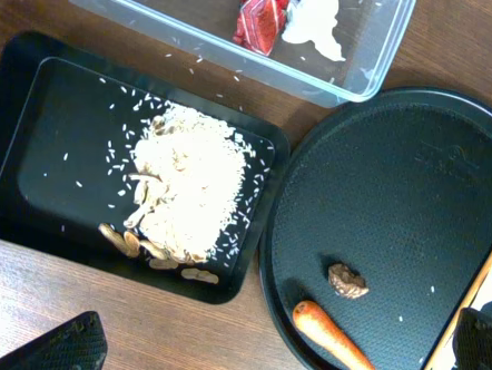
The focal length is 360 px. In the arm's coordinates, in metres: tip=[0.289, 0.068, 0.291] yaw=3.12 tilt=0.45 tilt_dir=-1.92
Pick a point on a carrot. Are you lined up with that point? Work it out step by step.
Carrot: at (315, 323)
Spot straight below the gripper: (238, 223)
Gap right in the image ≈ 0.082 m
Gap up in the image ≈ -0.106 m
Image right, in the arm's axes = (cos(yaw), sin(yaw)) = (cos(3.12), sin(3.12)) = (-1.000, 0.022)
Image up, in the arm's axes = (-sin(yaw), cos(yaw)) = (-0.022, -1.000)
Move = gap right × image right + gap up × image up = 0.082 × (-1.000, 0.022) + (-0.106) × (-0.022, -1.000) = (-0.080, 0.108) m
Goal = tip + move = (0.289, 0.068) + (-0.080, 0.108) = (0.209, 0.176) m
Distance to move = √((-0.080)² + 0.108²) = 0.134 m
Lined up (within 0.02 m)? 0.134 ≥ 0.02, so no
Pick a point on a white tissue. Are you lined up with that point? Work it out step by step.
White tissue: at (312, 21)
Spot straight below the gripper: (238, 223)
Gap right in the image ≈ 0.075 m
Gap up in the image ≈ 0.217 m
Image right, in the arm's axes = (cos(yaw), sin(yaw)) = (cos(3.12), sin(3.12)) = (-1.000, 0.022)
Image up, in the arm's axes = (-sin(yaw), cos(yaw)) = (-0.022, -1.000)
Move = gap right × image right + gap up × image up = 0.075 × (-1.000, 0.022) + 0.217 × (-0.022, -1.000) = (-0.080, -0.215) m
Goal = tip + move = (0.289, 0.068) + (-0.080, -0.215) = (0.209, -0.147) m
Distance to move = √((-0.080)² + (-0.215)²) = 0.229 m
Lined up (within 0.02 m)? 0.229 ≥ 0.02, so no
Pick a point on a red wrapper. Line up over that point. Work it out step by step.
Red wrapper: at (257, 20)
Spot straight below the gripper: (238, 223)
Gap right in the image ≈ 0.016 m
Gap up in the image ≈ 0.212 m
Image right, in the arm's axes = (cos(yaw), sin(yaw)) = (cos(3.12), sin(3.12)) = (-1.000, 0.022)
Image up, in the arm's axes = (-sin(yaw), cos(yaw)) = (-0.022, -1.000)
Move = gap right × image right + gap up × image up = 0.016 × (-1.000, 0.022) + 0.212 × (-0.022, -1.000) = (-0.021, -0.212) m
Goal = tip + move = (0.289, 0.068) + (-0.021, -0.212) = (0.268, -0.144) m
Distance to move = √((-0.021)² + (-0.212)²) = 0.213 m
Already lined up (within 0.02 m)? 0.213 ≥ 0.02, so no
